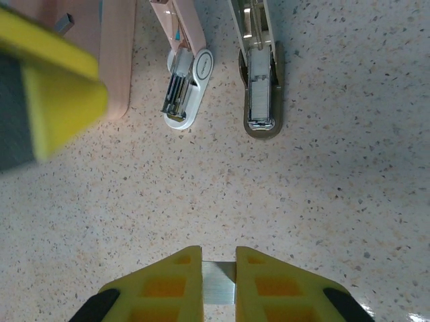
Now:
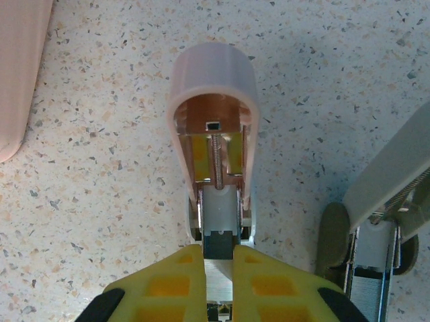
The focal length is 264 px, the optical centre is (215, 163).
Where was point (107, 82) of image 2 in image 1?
[140, 23]
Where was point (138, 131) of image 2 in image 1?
[155, 44]
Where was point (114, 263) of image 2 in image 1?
[150, 113]
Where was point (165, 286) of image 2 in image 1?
on the gripper
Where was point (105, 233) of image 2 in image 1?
[145, 98]
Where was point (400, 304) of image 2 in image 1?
[299, 106]
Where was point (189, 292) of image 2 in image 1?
on the gripper
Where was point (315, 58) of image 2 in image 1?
out of view
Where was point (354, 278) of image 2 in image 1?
[252, 82]
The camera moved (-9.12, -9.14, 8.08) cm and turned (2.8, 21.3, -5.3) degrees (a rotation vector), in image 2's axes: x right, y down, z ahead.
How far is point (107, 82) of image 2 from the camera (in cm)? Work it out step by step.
In image 1: (140, 23)
Lens distortion: small
Corrected for the turn = (140, 23) rotated by (-2.8, -21.3, 5.3) degrees = (36, 2)
Disparity in y = 2 - 82 = -80 px
Pixels from centre = 2 - 163 = -161 px
Depth = (focal length · move down - pixels from centre · move ahead) / disparity = (264 · (-9.14) - (-161) · 8.08) / (-80) = (-2412.96 - (-1300.88)) / (-80) = -1112.08 / (-80) = 13.9 cm
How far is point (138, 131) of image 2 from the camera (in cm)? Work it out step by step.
In image 1: (155, 44)
Lens distortion: small
Corrected for the turn = (155, 44) rotated by (-2.8, -21.3, 5.3) degrees = (53, 31)
Disparity in y = 31 - 131 = -100 px
Pixels from centre = 31 - 163 = -132 px
Depth = (focal length · move down - pixels from centre · move ahead) / disparity = (264 · (-9.14) - (-132) · 8.08) / (-100) = (-2412.96 - (-1066.56)) / (-100) = -1346.4 / (-100) = 13.5 cm
